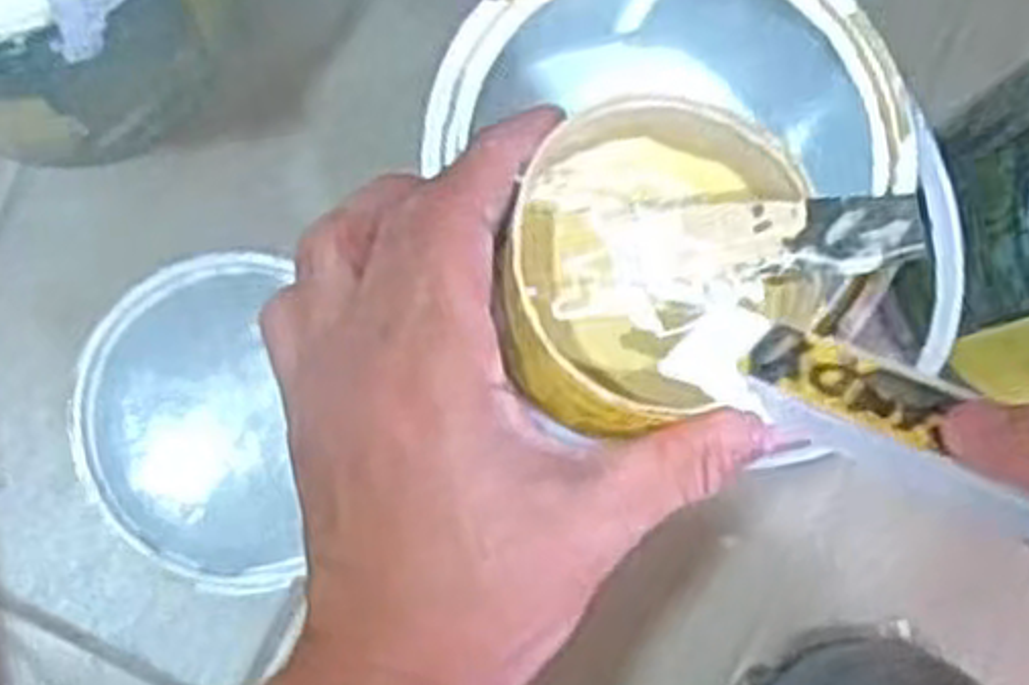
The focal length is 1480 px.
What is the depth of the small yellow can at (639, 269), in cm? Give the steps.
Opposite edges: (647, 97), (647, 436)
Actual size: about 9.0 cm
Size in the image = 436 - 97 = 339 px
Depth = focal length * actual size / size in the image = 1480 * 9.0 / 339 = 39.3 cm
